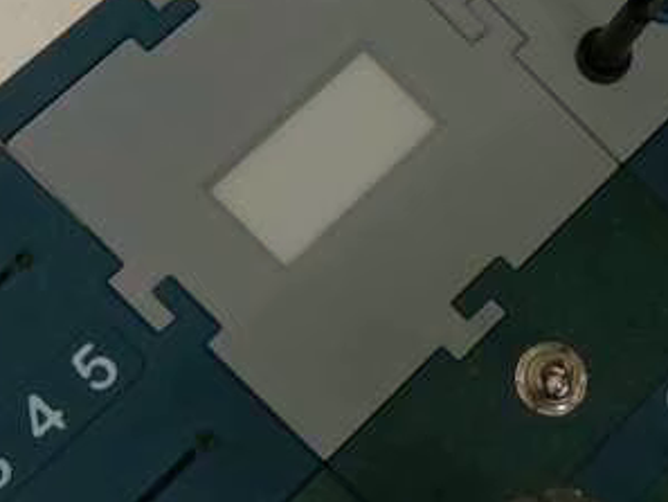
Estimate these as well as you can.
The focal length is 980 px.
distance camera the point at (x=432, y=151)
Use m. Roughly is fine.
Around 0.23 metres
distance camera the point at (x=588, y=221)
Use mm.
Around 227 millimetres
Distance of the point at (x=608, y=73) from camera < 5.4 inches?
No
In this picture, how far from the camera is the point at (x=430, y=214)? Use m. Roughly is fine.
Around 0.23 metres
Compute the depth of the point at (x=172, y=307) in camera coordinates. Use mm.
Around 222 millimetres
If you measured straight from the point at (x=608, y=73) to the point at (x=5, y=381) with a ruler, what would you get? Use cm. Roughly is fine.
Around 15 centimetres
